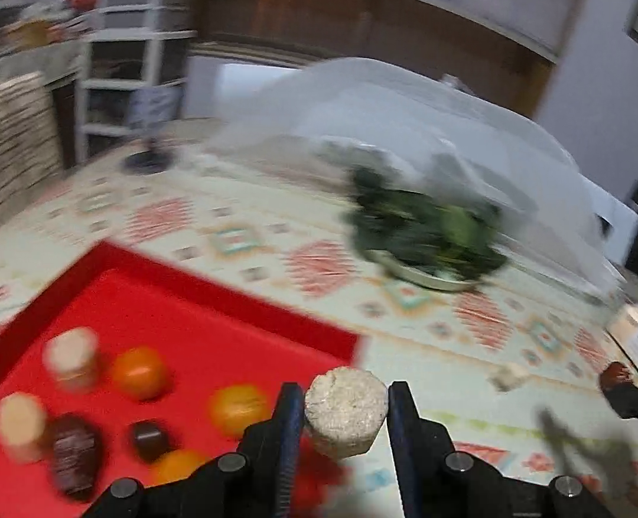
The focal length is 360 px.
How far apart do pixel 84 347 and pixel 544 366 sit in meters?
0.41

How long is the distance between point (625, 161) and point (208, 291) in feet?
6.00

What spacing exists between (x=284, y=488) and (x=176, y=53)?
1563 millimetres

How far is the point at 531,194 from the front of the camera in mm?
493

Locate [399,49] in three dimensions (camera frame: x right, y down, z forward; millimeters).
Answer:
(311, -881, 1301)

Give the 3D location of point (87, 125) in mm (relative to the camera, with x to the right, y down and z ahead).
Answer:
(-1005, -601, 1262)

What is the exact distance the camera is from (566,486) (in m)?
0.05

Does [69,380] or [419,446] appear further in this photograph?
[69,380]

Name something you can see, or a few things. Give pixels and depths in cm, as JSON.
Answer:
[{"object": "shallow red rectangular tray", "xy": [122, 283], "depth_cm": 27.8}]

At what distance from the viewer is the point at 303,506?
0.17 m

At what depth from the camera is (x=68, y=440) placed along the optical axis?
0.463 ft

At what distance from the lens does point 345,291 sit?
342 millimetres

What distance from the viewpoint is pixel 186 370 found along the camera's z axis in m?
0.23

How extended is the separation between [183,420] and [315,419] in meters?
0.14

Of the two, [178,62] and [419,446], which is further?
[178,62]

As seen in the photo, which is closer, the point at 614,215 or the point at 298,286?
the point at 298,286

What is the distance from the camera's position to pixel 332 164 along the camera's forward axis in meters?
0.51

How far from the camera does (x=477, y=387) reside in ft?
0.91
